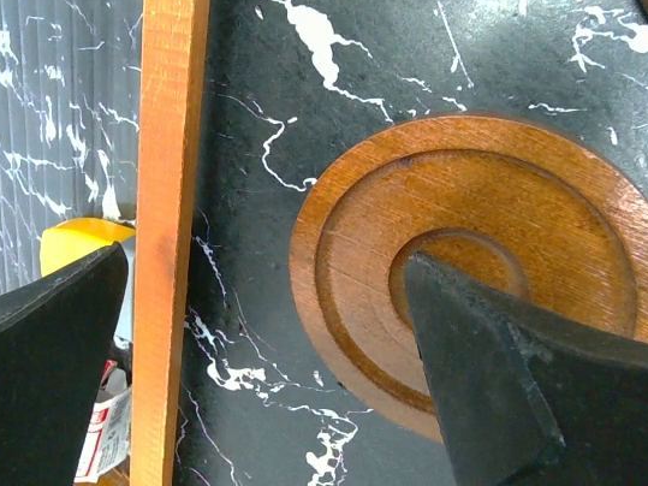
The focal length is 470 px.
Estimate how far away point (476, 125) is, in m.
0.124
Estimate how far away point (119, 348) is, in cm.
23.9
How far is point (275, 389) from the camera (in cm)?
20.0
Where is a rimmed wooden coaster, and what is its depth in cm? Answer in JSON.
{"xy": [503, 197], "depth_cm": 12.9}
